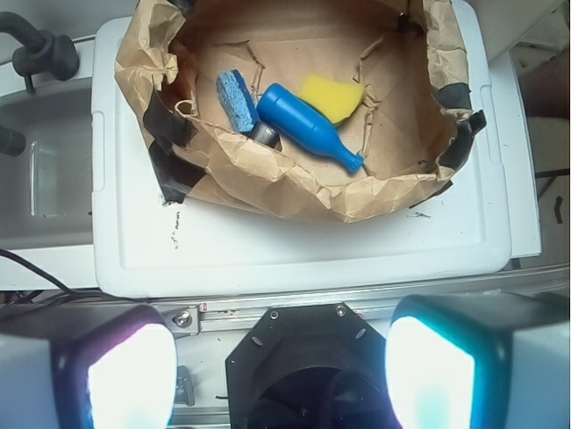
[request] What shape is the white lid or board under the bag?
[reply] A rectangle with rounded corners
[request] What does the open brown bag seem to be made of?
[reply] Crinkled brown paper
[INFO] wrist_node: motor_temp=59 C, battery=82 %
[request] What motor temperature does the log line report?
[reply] The log line reports a motor temperature of 59 C.
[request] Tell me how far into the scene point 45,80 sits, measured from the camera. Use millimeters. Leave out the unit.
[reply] 295
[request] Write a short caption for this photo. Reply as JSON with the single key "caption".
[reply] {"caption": "A robot gripper's view of an open bag holding a few small items, next to a sink"}
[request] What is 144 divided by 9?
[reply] 16
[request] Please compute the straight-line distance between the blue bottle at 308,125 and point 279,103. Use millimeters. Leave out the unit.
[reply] 30
